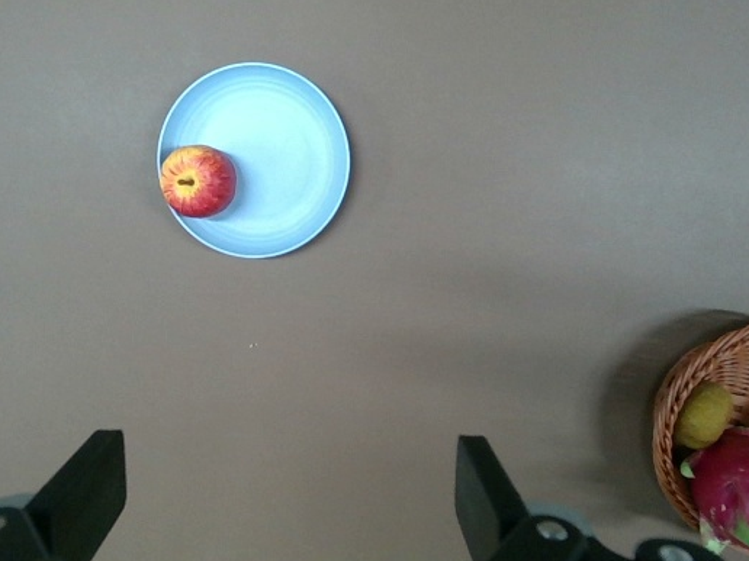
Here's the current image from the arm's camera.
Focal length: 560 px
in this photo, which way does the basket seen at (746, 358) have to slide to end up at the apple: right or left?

left

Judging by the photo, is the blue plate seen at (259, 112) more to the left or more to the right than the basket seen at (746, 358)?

left

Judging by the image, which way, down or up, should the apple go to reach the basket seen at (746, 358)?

down

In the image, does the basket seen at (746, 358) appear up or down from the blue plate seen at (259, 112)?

down

